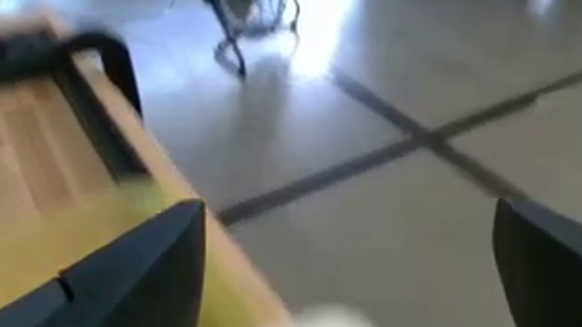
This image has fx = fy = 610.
Prompt: What's the depth to the spot at pixel (455,129)?
A) 198 cm B) 718 cm C) 467 cm D) 304 cm
Response: A)

Prompt: What's the z-distance of the spot at pixel (244,81) from the camera?
A) 347 cm B) 793 cm C) 525 cm D) 230 cm
Response: D)

Prompt: What is the depth value of the spot at pixel (577,62)?
A) 119 cm B) 232 cm C) 61 cm
Response: B)

Prompt: What's the distance from my viewpoint to the spot at pixel (315,10)?
A) 584 cm B) 140 cm C) 286 cm
Response: C)

Prompt: Tell which is farther away: the spot at pixel (343,284) or the spot at pixel (349,15).
A) the spot at pixel (349,15) B) the spot at pixel (343,284)
Response: A)

Prompt: Depth to the spot at pixel (320,271), please.
A) 34 cm B) 72 cm C) 312 cm D) 149 cm
Response: D)

Prompt: Could you work out the distance between the spot at pixel (349,15) and the spot at pixel (315,10)?
A) 30 cm B) 18 cm C) 11 cm
Response: B)

